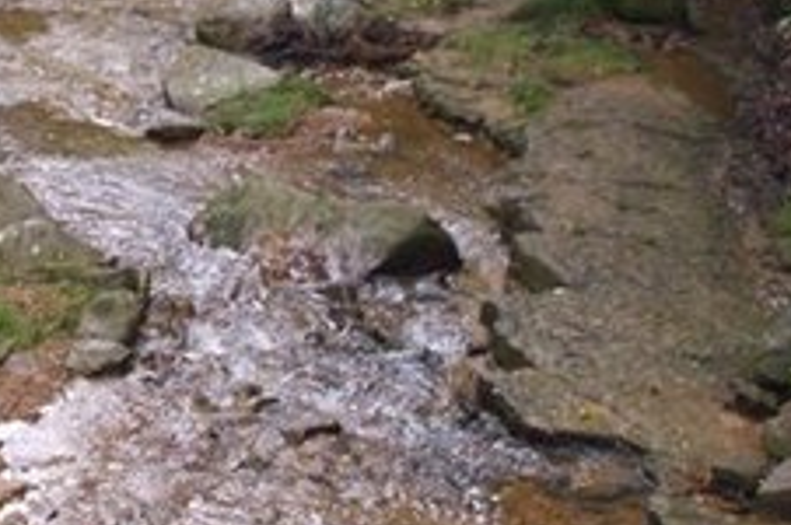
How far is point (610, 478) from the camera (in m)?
6.301
